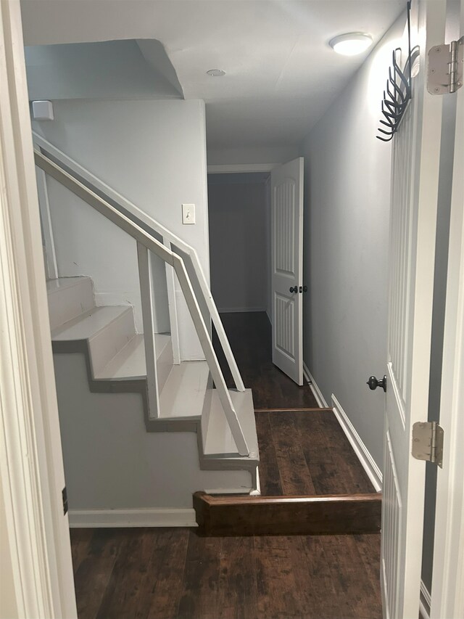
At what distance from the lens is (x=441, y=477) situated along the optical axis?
0.91 metres

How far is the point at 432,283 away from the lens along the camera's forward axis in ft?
3.06

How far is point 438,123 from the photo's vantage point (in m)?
0.88

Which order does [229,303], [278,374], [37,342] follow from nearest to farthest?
1. [37,342]
2. [278,374]
3. [229,303]

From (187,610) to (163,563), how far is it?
0.28 meters

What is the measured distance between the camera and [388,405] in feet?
4.72

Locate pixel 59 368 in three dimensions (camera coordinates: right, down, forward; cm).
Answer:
(-81, 28, 209)

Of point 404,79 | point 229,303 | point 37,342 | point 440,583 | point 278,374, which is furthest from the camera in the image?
point 229,303

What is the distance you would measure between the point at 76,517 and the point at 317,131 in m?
3.12

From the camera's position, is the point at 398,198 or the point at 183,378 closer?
the point at 398,198

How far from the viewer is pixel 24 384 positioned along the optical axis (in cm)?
72

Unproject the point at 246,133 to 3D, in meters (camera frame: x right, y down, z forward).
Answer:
(0.12, -1.52, 3.84)

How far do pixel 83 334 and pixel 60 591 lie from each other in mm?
1486

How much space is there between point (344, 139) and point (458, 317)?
210 cm

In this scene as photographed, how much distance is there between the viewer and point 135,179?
2928 millimetres

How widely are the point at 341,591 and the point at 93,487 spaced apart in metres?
1.23

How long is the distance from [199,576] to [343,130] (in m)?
2.49

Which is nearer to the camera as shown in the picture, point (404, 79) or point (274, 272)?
point (404, 79)

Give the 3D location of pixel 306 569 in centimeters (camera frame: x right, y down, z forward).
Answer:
(31, 110, 187)

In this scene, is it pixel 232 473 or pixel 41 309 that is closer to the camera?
pixel 41 309

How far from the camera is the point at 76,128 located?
288cm

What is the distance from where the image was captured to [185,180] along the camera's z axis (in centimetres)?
292

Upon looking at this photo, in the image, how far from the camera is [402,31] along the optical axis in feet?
5.49
